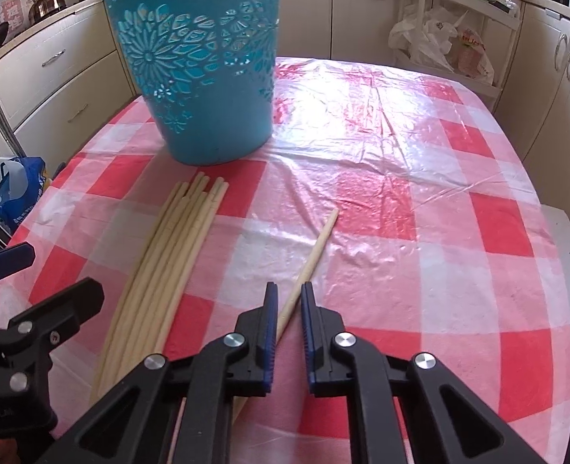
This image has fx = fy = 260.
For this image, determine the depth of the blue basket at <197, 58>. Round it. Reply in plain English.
It's 5 inches away.
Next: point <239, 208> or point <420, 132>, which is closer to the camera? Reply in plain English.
Point <239, 208> is the nearer one.
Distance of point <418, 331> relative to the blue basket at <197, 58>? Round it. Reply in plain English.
Straight line: 8 inches.
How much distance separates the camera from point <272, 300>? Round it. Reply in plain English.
Looks like 4 inches.
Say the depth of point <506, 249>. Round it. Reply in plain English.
It's about 5 inches away.
